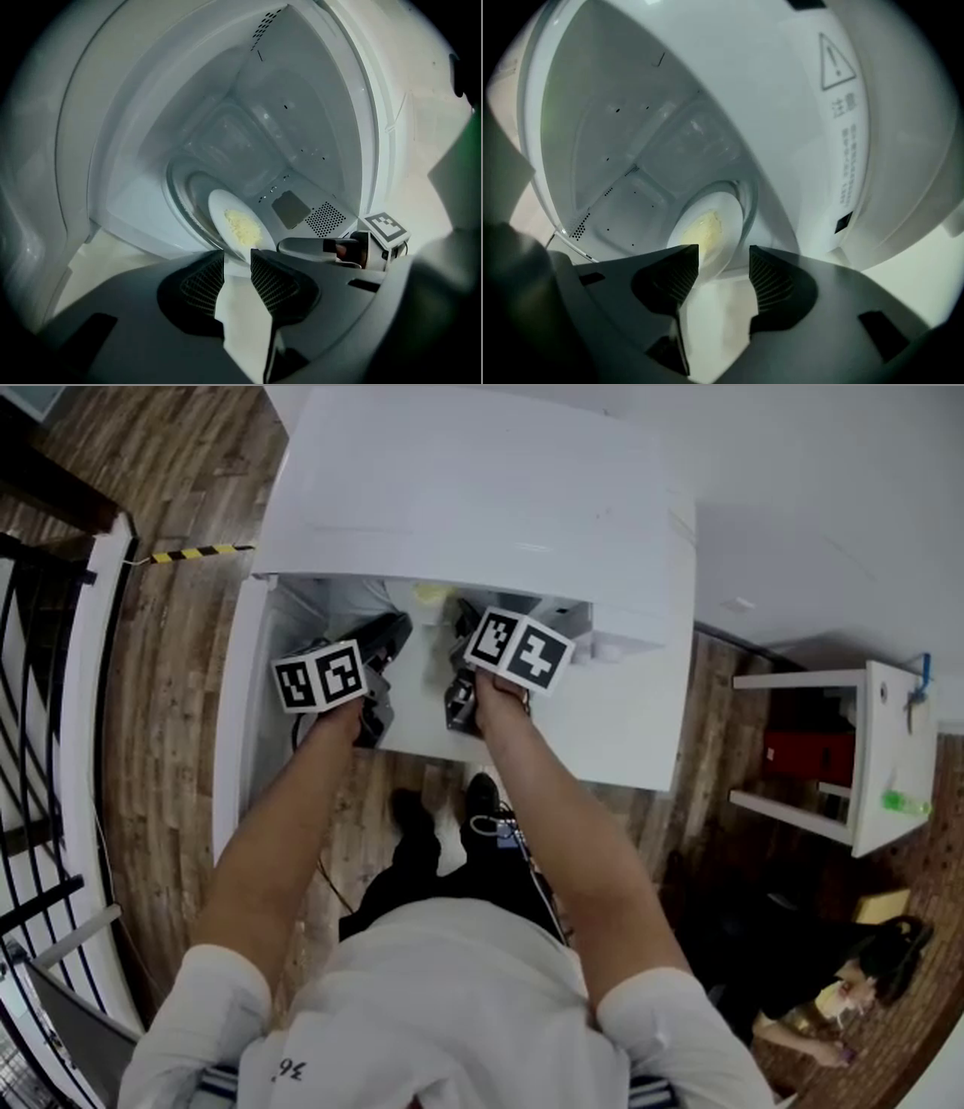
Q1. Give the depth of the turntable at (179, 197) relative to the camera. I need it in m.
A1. 0.118 m

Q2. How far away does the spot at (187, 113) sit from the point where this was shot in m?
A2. 0.168 m

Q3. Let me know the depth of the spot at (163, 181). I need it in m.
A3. 0.122 m

